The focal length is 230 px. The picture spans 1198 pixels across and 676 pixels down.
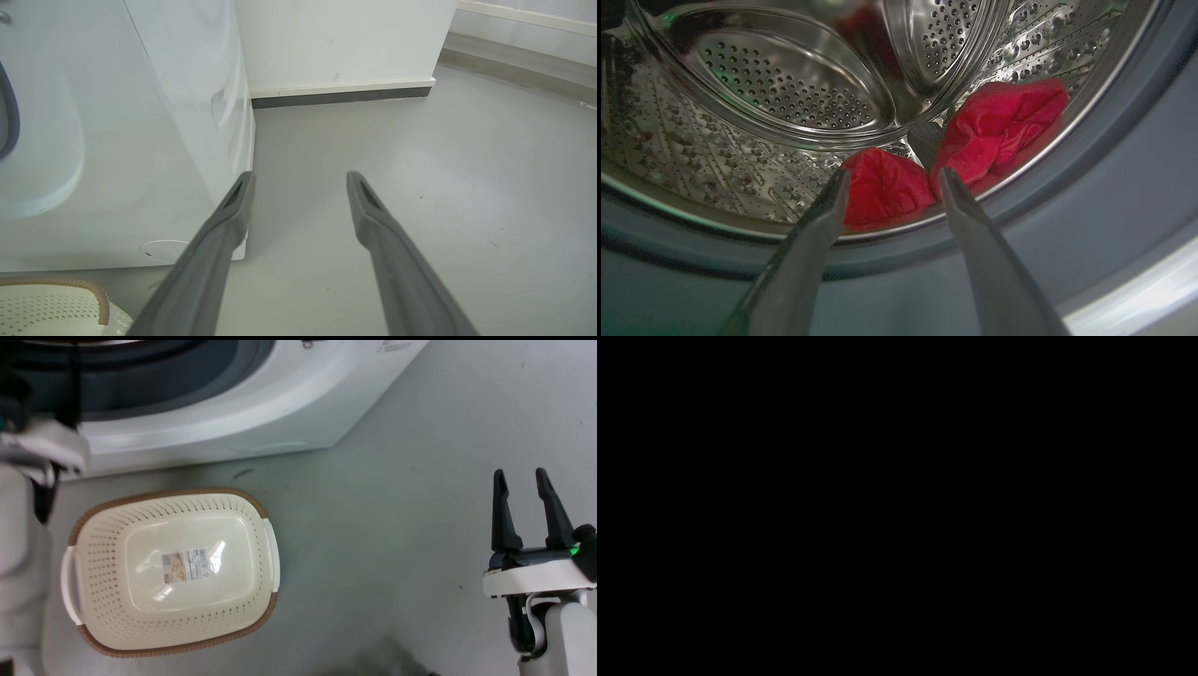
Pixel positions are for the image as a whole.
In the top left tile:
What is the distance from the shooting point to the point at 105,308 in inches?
11.49

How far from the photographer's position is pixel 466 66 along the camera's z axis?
108.7 centimetres

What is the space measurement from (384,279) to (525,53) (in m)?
1.545

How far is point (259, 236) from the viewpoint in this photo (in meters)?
0.527

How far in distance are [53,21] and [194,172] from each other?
16.6cm

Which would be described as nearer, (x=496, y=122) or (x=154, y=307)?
(x=154, y=307)

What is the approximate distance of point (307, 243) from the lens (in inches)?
20.08

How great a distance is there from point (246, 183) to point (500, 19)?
5.354 feet

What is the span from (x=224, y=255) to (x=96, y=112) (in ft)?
0.693

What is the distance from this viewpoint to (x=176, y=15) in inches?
8.95

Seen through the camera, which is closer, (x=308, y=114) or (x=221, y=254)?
(x=221, y=254)

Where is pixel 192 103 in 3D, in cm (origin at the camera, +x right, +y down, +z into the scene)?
(-11.5, -6.8, 25.6)

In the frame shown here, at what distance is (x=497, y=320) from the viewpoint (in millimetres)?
386

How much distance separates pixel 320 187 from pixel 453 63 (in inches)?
40.52

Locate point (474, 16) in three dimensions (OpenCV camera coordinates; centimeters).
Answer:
(94.0, -78.2, 117.2)

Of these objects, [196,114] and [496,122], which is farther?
[496,122]

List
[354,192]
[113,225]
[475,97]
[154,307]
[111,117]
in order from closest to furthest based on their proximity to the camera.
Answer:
[154,307] → [354,192] → [111,117] → [113,225] → [475,97]

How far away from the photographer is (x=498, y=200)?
558 mm

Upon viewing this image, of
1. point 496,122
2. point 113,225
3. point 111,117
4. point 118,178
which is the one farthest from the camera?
point 496,122

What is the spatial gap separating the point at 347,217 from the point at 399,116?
476mm

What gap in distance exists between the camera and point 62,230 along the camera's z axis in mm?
331

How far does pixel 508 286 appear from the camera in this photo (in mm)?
423

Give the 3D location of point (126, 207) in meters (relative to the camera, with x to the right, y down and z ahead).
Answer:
(-0.225, 0.056, 0.301)
